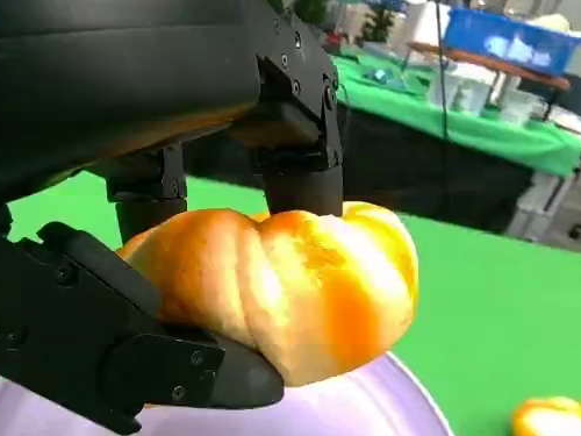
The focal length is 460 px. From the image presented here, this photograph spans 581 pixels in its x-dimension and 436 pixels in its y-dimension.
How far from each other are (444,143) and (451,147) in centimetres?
1.5

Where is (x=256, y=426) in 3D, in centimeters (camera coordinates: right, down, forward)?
(-1.6, 9.9, 21.2)

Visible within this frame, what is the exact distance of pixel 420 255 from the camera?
44.5 cm

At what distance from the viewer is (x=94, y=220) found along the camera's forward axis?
355 mm

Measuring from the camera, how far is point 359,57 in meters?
1.221

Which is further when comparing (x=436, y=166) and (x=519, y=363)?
(x=436, y=166)

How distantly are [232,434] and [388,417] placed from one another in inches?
3.16

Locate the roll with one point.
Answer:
(293,286)

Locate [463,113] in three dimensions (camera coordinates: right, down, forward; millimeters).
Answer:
(311, -190, 848)

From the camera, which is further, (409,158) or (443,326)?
(409,158)

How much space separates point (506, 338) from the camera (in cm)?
34.4

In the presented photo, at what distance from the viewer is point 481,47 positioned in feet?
2.970

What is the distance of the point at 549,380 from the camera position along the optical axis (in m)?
0.310

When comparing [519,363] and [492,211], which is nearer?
[519,363]

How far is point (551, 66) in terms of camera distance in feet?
2.954

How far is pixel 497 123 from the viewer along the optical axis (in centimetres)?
84.6

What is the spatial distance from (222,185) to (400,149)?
0.454 m

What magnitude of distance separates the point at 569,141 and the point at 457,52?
0.267 meters
